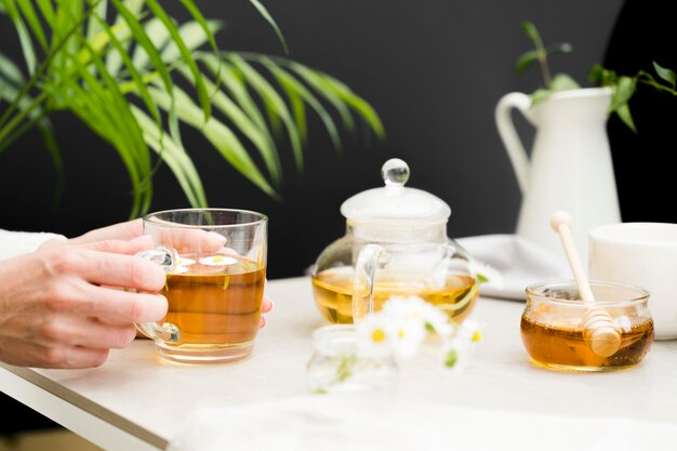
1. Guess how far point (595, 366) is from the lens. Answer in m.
about 0.975 m
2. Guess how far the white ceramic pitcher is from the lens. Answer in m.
about 1.356 m
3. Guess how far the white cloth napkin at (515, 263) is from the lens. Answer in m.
about 1.273 m
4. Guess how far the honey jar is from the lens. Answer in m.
about 0.964 m
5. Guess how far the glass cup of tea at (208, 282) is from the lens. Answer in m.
about 0.964 m
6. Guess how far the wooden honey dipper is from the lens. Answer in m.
about 0.965 m
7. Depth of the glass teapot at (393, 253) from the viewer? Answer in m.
about 1.053 m
